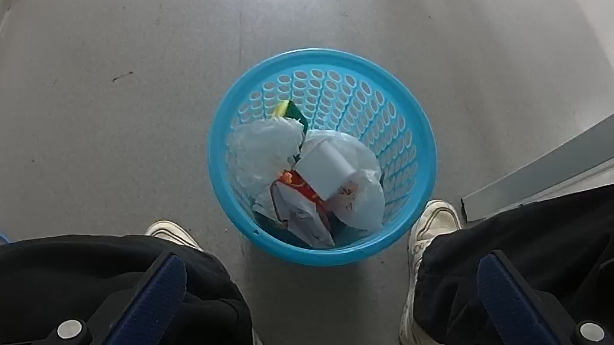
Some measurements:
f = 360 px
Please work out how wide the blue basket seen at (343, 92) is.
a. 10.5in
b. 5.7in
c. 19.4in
a
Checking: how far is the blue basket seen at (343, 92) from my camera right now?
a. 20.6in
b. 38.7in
a
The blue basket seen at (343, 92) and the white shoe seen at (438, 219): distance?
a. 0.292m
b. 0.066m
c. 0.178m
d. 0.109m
a
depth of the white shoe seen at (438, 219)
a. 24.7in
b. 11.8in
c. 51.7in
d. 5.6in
a
